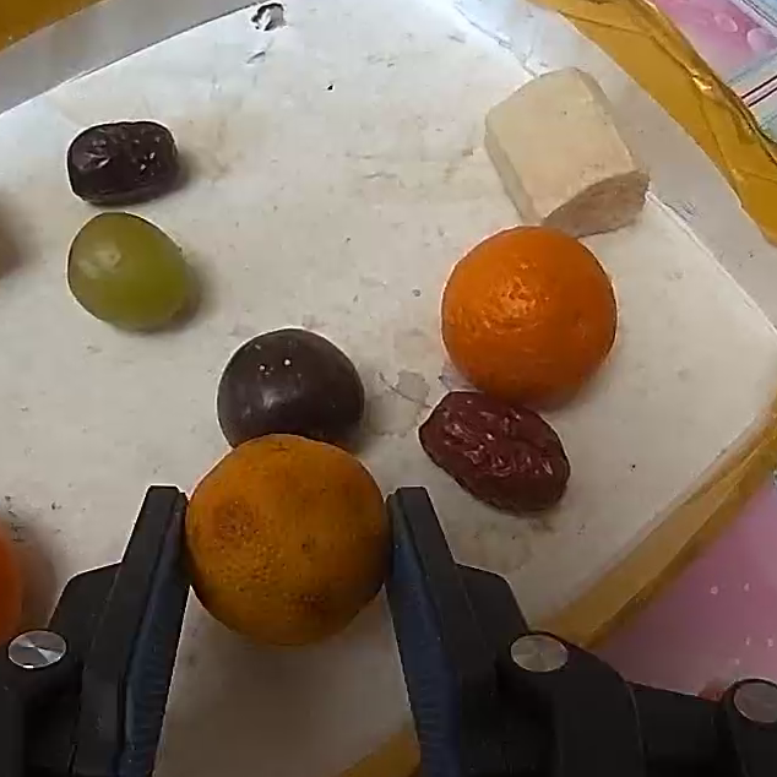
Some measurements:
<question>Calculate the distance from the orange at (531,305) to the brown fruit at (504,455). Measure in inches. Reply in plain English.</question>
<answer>The segment joining the orange at (531,305) and the brown fruit at (504,455) has a length of 1.1 inches.</answer>
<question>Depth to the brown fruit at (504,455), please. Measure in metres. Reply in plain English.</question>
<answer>The brown fruit at (504,455) appears at a camera distance of 0.133 metres.</answer>
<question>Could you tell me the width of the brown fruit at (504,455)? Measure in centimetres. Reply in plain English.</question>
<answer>Measured across, the brown fruit at (504,455) comes to 1.9 centimetres.</answer>
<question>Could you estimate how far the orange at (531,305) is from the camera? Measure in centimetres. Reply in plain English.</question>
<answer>Relative to the camera, the orange at (531,305) sits at a depth of 13.2 centimetres.</answer>
